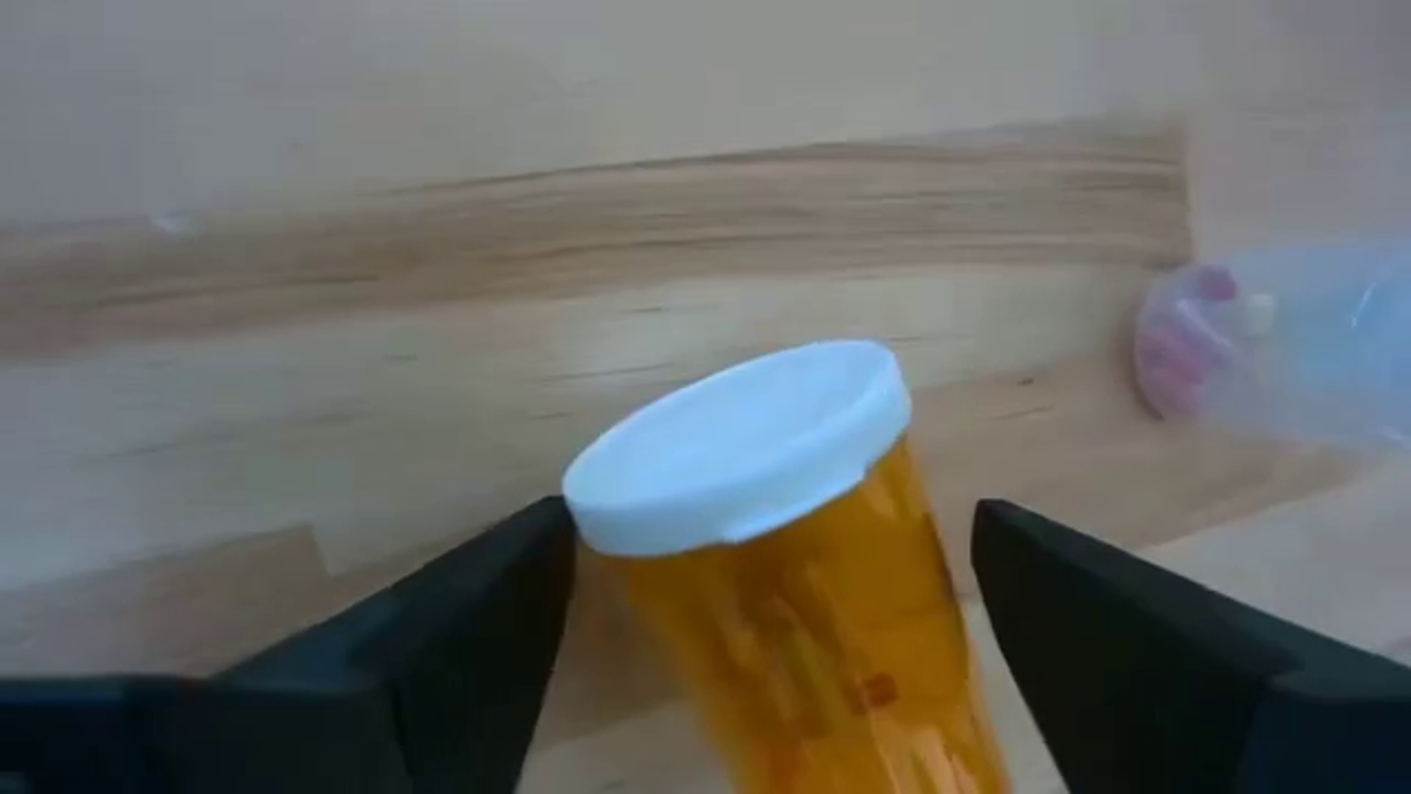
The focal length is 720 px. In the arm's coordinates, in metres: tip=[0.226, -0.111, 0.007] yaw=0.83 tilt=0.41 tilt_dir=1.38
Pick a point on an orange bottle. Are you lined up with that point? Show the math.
Orange bottle: pixel (783, 541)
Going straight down, the gripper lands at: (777, 527)
Offset right in the image ~ -0.010 m
Offset up in the image ~ 0.006 m
Image right, in the arm's axes = (cos(yaw), sin(yaw)) = (cos(0.83), sin(0.83)) = (0.675, 0.738)
Image up, in the arm's axes = (-sin(yaw), cos(yaw)) = (-0.738, 0.675)
Move = offset right * image right + offset up * image up = -0.010 * (0.675, 0.738) + 0.006 * (-0.738, 0.675) = (-0.011, -0.003) m
Goal = tip + move = (0.226, -0.111) + (-0.011, -0.003) = (0.215, -0.114) m
Distance to move = sqrt((-0.011)**2 + (-0.003)**2) = 0.011 m
Lined up (within 0.02 m)? 0.011 < 0.02, so yes
